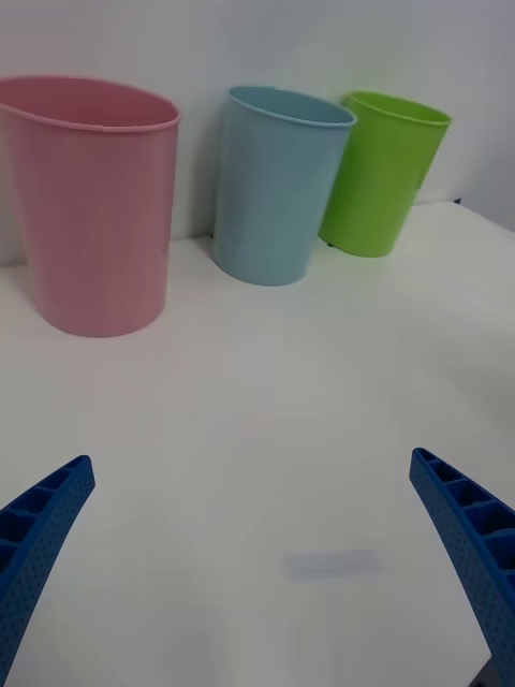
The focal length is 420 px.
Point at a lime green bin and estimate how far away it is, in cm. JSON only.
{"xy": [383, 165], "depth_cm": 63.4}
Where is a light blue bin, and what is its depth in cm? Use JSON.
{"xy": [278, 173], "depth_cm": 49.9}
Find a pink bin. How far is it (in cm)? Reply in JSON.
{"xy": [93, 187], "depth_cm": 35.7}
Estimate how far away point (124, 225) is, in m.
0.39
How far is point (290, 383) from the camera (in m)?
0.46
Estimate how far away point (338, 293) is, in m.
0.62
